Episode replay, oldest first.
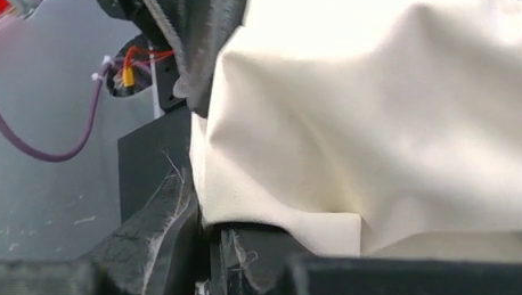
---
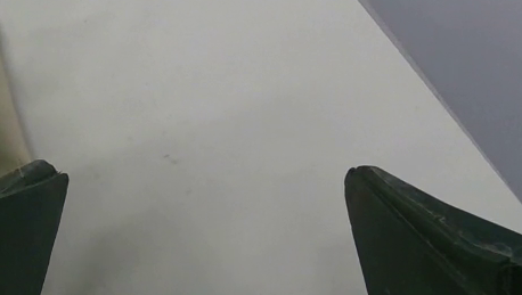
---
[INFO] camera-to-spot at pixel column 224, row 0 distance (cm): 28.1
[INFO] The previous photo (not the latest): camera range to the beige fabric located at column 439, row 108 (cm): 10.5
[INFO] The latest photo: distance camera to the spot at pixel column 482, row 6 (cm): 28.7
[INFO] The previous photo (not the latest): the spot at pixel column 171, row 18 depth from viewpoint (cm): 14.6
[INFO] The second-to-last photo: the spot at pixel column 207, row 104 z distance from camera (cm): 11.5
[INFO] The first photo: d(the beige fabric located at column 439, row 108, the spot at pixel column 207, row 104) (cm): 5.1
